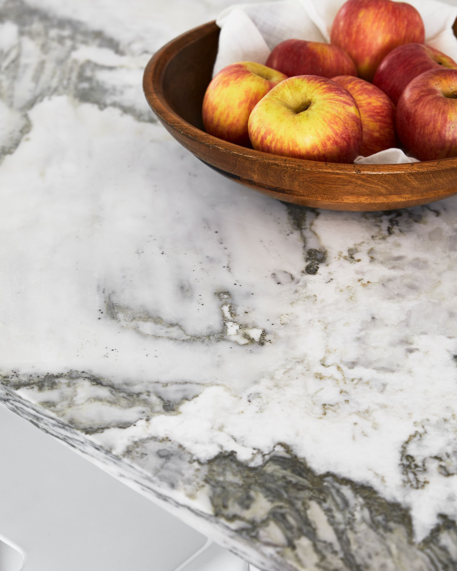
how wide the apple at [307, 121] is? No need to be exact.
8cm, roughly.
